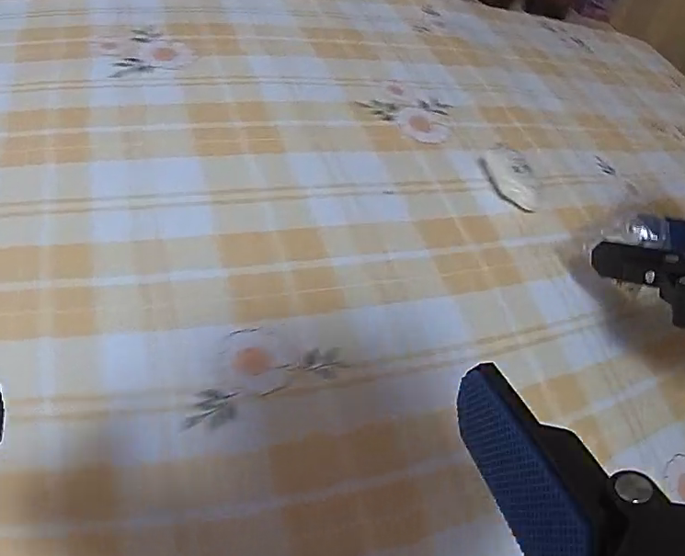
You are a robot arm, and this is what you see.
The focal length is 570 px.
Question: checking depth order, the spot at pixel [179, 25] or the spot at pixel [116, 168] nearer the camera?
Answer: spot at pixel [116, 168]

Question: How far off is the spot at pixel [534, 144] from whoever took this picture (metres)? Just the number.
Answer: 0.387

Question: Say how far the spot at pixel [53, 363] is from the spot at pixel [22, 499]. I need it in metres. Just the number.
Answer: 0.056

Question: What is the distance between the camera and the spot at pixel [22, 499] (metres)? Just the number.
Answer: 0.160

Question: For this photo, is the spot at pixel [53, 363] or the spot at pixel [385, 88] closer to the camera?
Answer: spot at pixel [53, 363]

Question: the spot at pixel [237, 449] further than 0.3 m from cam
Reply YES or NO.
Answer: NO

